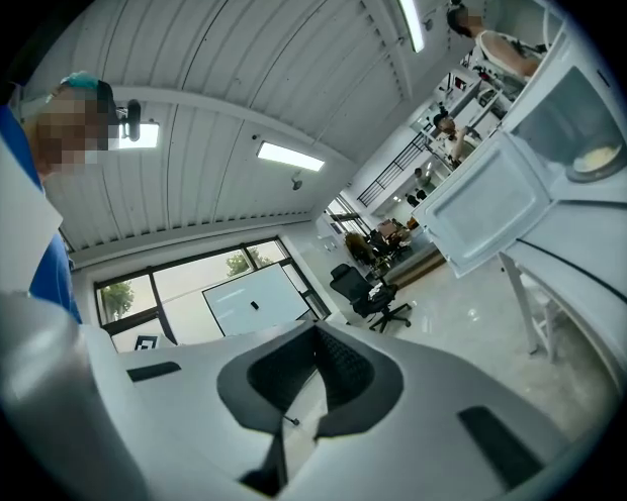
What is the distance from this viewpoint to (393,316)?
5.434 feet

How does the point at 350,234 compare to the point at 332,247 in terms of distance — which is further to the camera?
the point at 350,234

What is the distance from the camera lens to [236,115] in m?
1.046

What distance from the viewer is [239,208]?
94.23 inches

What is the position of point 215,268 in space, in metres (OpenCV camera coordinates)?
(-1.678, 0.312, 2.358)

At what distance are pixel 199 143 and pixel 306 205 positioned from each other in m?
2.736

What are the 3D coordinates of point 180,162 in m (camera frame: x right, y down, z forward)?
(-1.425, -0.937, 1.172)

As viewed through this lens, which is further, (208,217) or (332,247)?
(332,247)

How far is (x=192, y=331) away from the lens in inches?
64.08

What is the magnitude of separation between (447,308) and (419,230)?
10.199ft

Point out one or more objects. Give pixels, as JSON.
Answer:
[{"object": "microwave", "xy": [584, 102]}, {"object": "open door", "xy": [482, 210]}]

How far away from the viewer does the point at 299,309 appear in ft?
6.628

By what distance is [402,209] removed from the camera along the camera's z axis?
3.987 meters

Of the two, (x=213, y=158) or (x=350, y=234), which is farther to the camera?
(x=350, y=234)

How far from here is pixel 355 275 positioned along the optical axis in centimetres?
209.9

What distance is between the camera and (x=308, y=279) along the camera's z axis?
122.77 inches

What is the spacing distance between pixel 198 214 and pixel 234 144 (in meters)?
1.158

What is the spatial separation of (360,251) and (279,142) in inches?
117.76
